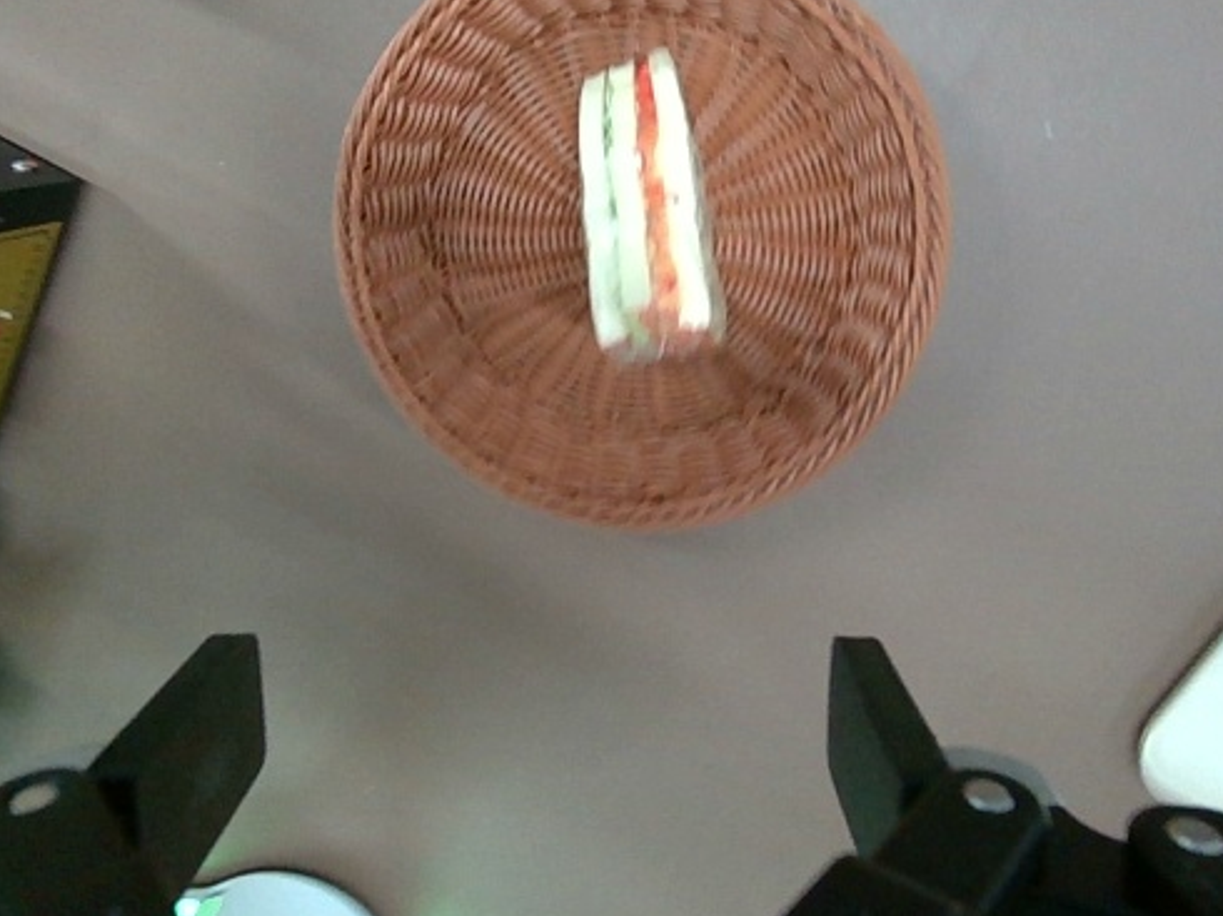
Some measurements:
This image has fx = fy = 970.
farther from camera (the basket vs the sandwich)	the basket
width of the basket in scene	28.8cm
